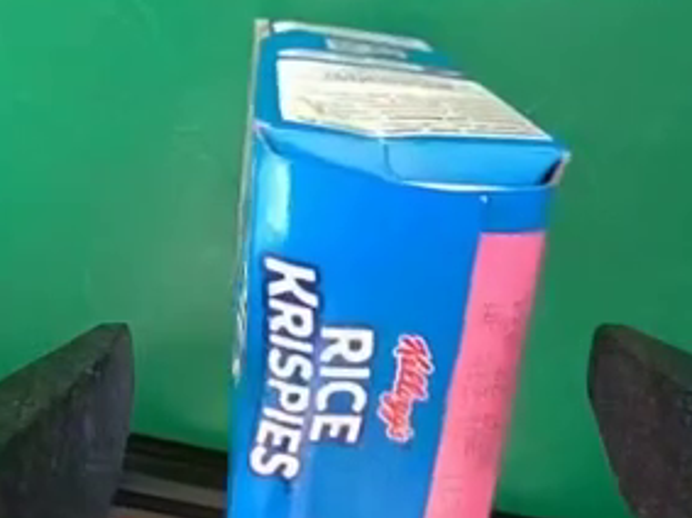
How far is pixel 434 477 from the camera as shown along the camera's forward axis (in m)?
0.112

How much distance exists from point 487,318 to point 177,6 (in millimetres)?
143

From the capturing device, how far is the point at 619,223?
24.8 cm

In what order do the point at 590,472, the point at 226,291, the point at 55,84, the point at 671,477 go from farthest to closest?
the point at 590,472
the point at 226,291
the point at 55,84
the point at 671,477

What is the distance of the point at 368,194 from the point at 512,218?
0.018 m

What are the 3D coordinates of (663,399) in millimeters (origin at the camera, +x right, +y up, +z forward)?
(35, -16, 92)

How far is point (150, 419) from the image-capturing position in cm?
25.8

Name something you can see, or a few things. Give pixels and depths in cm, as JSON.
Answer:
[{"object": "blue cereal box", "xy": [387, 301], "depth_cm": 10.0}]

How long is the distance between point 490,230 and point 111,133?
5.91 inches

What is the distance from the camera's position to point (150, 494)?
0.253 meters

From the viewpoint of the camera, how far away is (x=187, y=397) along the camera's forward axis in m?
0.256

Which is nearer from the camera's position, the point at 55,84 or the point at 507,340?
the point at 507,340

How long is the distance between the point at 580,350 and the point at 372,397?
0.176 m

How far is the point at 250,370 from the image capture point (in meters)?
0.105

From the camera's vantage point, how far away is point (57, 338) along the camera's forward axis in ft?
0.796

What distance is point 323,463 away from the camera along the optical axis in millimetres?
109

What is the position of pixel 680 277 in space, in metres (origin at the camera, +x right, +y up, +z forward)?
(0.106, -0.006, 0.259)

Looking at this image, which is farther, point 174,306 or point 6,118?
point 174,306
